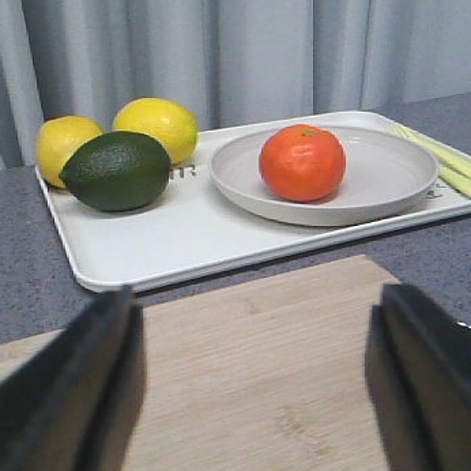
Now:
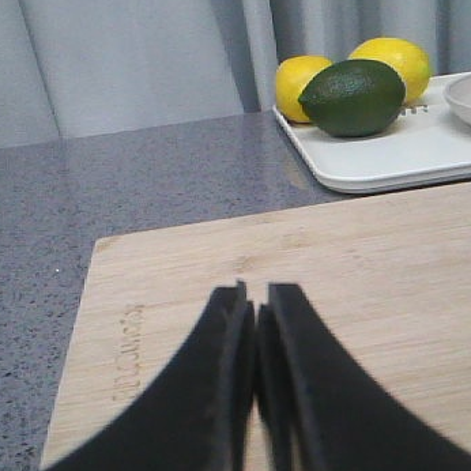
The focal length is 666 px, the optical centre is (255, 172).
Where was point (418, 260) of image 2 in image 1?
[166, 407]
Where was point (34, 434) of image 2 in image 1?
out of view
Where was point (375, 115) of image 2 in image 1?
[138, 191]
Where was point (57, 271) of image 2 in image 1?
out of view
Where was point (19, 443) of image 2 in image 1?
out of view
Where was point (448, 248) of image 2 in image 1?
[196, 387]
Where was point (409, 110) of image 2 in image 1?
[177, 173]
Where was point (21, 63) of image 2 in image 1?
out of view
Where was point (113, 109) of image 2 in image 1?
out of view
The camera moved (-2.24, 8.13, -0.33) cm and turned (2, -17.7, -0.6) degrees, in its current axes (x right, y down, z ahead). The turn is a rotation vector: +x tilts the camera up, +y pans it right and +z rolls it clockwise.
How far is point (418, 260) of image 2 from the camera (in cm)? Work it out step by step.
In image 1: (166, 407)
Lens distortion: small
Without the rotation = (166, 407) rotated by (-2, 17.7, 0.6) degrees = (371, 435)
Disparity in y = 435 - 260 = 175 px
Pixels from centre = 435 - 172 = 263 px
Depth = (focal length × move down - pixels from centre × move ahead) / disparity = (666 × 8.13 - 263 × (-0.33)) / 175 = (5414.58 - (-86.79)) / 175 = 5501.37 / 175 = 31.4 cm
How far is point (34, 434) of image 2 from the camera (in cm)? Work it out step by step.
In image 1: out of view, so can't triangulate
Estimated depth ≈ 25.3 cm
